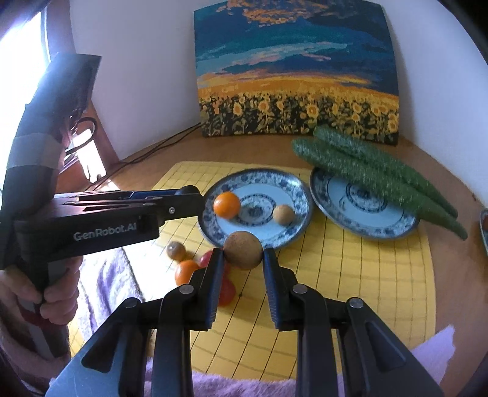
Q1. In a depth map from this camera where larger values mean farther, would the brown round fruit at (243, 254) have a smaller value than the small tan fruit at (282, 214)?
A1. yes

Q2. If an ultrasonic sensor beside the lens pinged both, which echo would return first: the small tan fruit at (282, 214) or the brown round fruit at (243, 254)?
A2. the brown round fruit

